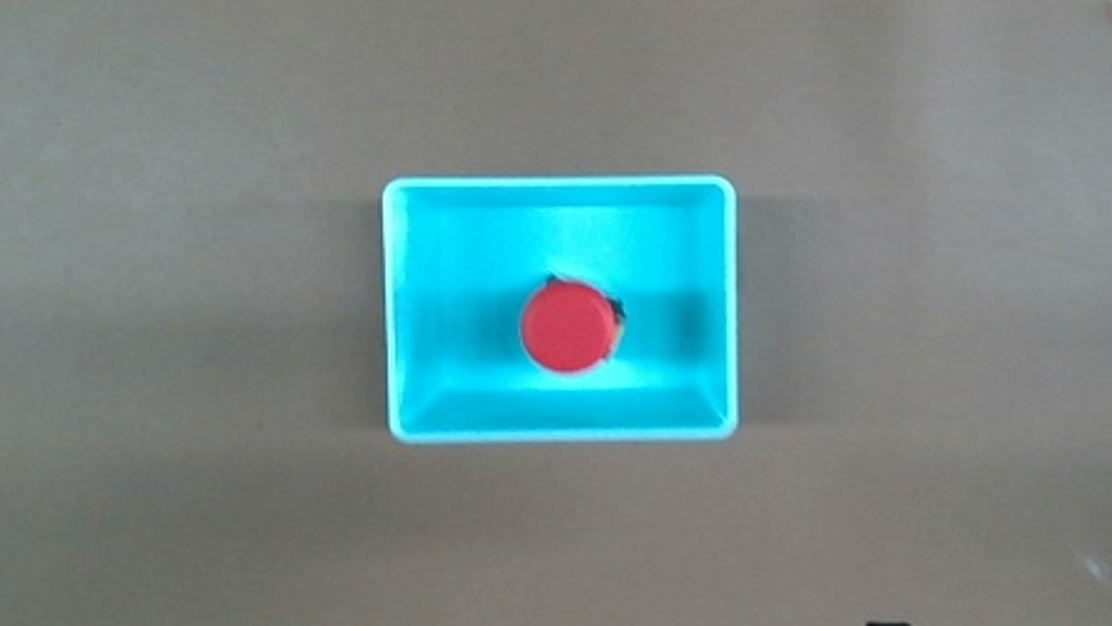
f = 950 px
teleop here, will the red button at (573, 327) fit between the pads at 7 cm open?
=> Yes.
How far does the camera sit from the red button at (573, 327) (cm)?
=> 38.5
